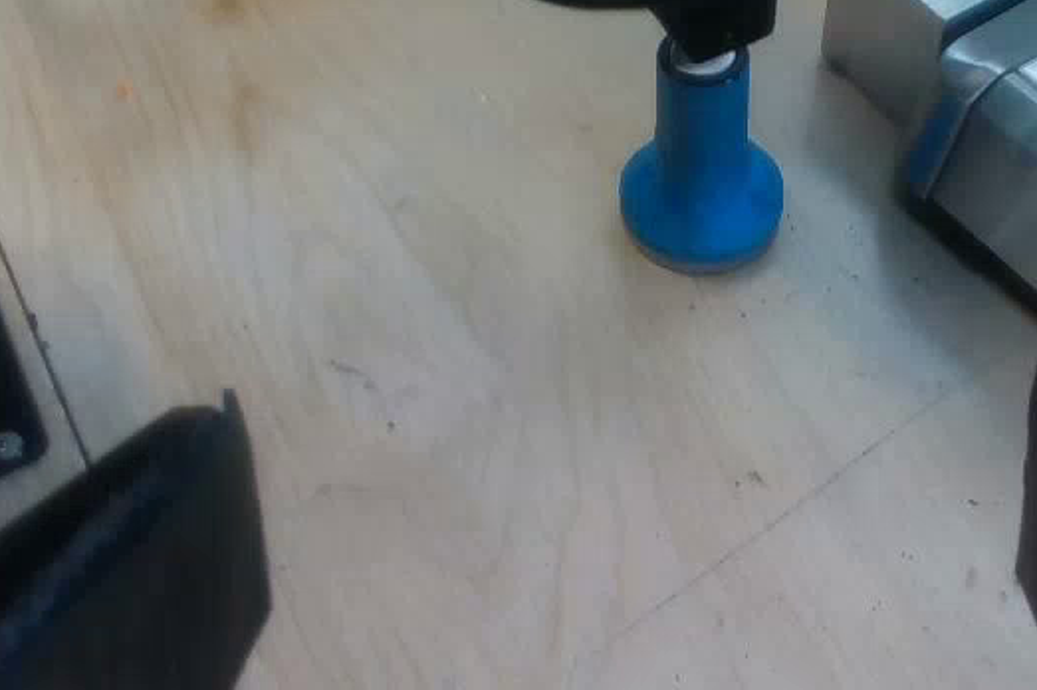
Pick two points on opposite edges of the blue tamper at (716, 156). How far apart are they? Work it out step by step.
Real span ≈ 4.1 cm
Opposite edges: (635, 156), (768, 156)
Span in pixels = 768 − 635 = 133 px
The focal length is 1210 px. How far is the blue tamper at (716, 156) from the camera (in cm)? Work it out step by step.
Distance = focal length × real span ÷ span in pixels = 1210 × 4.1 ÷ 133 = 37.3 cm
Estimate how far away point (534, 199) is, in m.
0.385
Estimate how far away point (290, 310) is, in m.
0.360
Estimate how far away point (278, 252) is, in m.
0.374
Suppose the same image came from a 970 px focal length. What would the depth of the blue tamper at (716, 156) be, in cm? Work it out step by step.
Distance = focal length × real span ÷ span in pixels = 970 × 4.1 ÷ 133 = 29.9 cm
